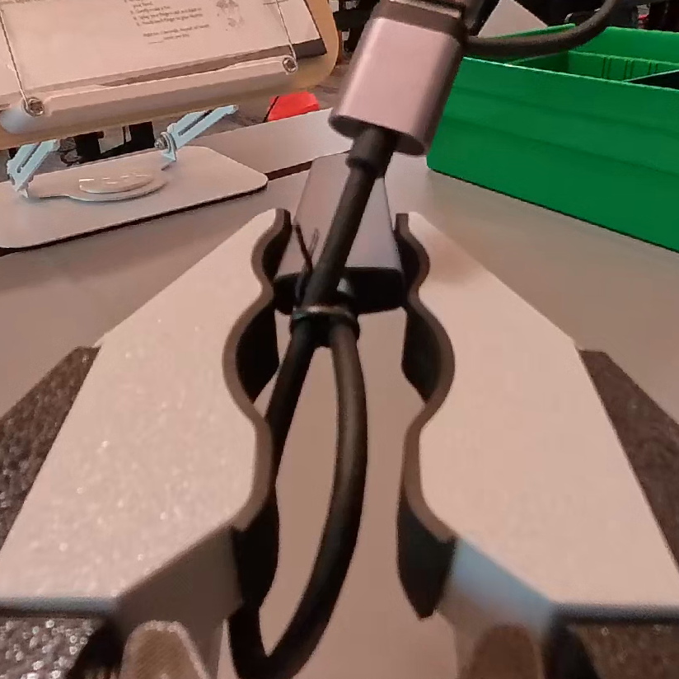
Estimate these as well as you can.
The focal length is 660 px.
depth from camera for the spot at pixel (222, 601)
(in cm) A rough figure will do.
7
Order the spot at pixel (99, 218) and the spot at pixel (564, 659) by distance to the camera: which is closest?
spot at pixel (564, 659)
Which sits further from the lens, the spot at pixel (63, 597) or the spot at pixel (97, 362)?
spot at pixel (97, 362)
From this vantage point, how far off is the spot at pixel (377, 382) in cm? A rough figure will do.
32
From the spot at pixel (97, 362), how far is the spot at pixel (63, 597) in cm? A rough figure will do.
4
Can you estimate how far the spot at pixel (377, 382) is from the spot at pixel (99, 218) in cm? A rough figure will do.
29
